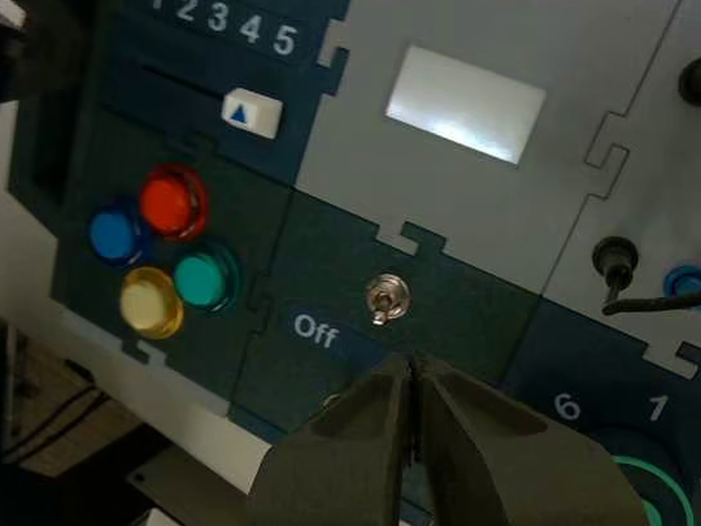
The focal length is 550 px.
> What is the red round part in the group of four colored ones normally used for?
It is normally pressed to trigger or signal something.
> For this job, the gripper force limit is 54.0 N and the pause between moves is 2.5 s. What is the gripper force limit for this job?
54.0 N
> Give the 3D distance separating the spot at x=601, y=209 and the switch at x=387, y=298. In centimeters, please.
I get 8.0 centimetres.
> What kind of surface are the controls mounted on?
They are mounted on a board of interlocking gray, dark green and dark blue panels.
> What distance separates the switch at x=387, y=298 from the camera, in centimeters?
I'd say 20.5 centimetres.
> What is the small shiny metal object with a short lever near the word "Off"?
It is a metal toggle switch.
